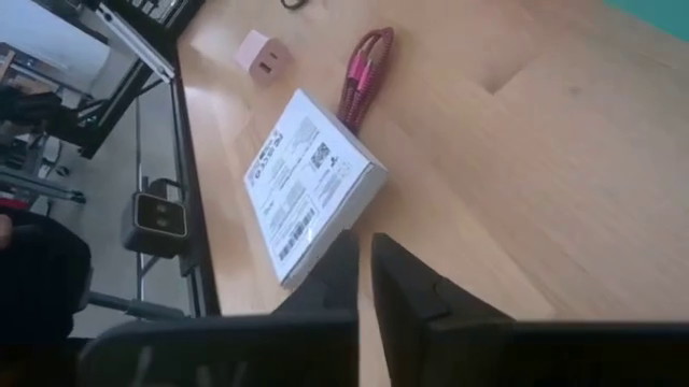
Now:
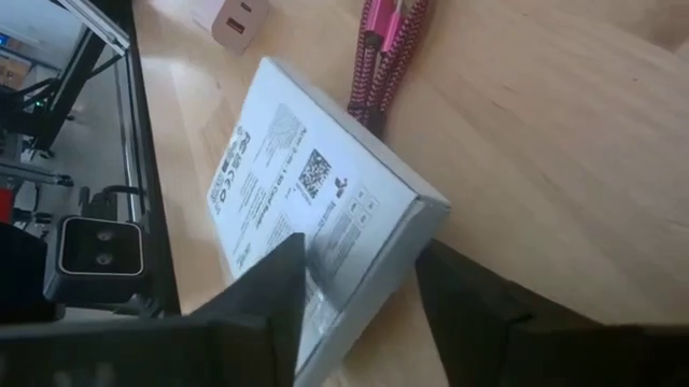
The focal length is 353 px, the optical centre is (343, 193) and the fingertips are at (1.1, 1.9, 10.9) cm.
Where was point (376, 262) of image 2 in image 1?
[346, 197]
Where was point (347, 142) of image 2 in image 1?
[340, 138]
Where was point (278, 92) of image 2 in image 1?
[303, 109]
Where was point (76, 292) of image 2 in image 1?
[143, 243]
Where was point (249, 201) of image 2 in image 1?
[276, 175]
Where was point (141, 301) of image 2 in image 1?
[181, 259]
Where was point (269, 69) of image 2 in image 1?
[300, 95]
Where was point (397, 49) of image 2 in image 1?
[366, 89]
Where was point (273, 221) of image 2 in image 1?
[292, 184]
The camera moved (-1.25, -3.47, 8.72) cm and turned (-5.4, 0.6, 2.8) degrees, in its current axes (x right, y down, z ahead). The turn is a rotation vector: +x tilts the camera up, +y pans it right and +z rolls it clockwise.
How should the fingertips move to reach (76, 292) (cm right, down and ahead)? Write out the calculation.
In image 1: (143, 243)
Lens distortion: small
Without the rotation = (143, 243) rotated by (5.4, -0.6, -2.8) degrees = (142, 219)
Shift in y = 219 - 292 = -73 px
Pixels from centre = 219 - 193 = 26 px
Depth = (focal length × move down - pixels from centre × move ahead) / shift = (353 × (-3.47) - 26 × 8.72) / (-73) = (-1224.91 - 226.72) / (-73) = -1451.63 / (-73) = 19.9 cm
Right of the camera ≈ -15.2 cm
Down from the camera ≈ 5.7 cm
Offset = (right, down, depth) - fingertips = (-15.2, 5.7, 19.9) - (1.1, 1.9, 10.9) = (-16.3, 3.8, 9.0) cm
Would the fingertips close on that exact spot? no
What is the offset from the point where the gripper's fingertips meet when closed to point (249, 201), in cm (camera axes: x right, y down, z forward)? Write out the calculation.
In image 1: (276, 175)
Lens distortion: small
Without the rotation = (276, 175) rotated by (5.4, -0.6, -2.8) degrees = (270, 145)
Shift in y = 145 - 201 = -56 px
Pixels from centre = 145 - 193 = -48 px
Depth = (focal length × move down - pixels from centre × move ahead) / shift = (353 × (-3.47) - (-48) × 8.72) / (-56) = (-1224.91 - (-418.56)) / (-56) = -806.35 / (-56) = 14.4 cm
Right of the camera = (x - centre x) × depth / focal length = (249 - 343) × 14.4 / 353 = -3.8 cm
Down from the camera = (y - centre y) × depth / focal length = (201 - 193) × 14.4 / 353 = 0.3 cm
Offset = (right, down, depth) - fingertips = (-3.8, 0.3, 14.4) - (1.1, 1.9, 10.9) = (-4.9, -1.6, 3.5) cm
Would the fingertips close on that exact spot? no
